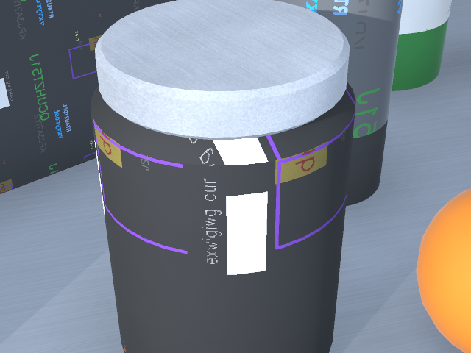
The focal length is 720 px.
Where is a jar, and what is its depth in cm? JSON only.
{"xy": [224, 174], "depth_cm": 19.9}
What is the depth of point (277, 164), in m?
0.200
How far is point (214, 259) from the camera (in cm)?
21.5
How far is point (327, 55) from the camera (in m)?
0.209
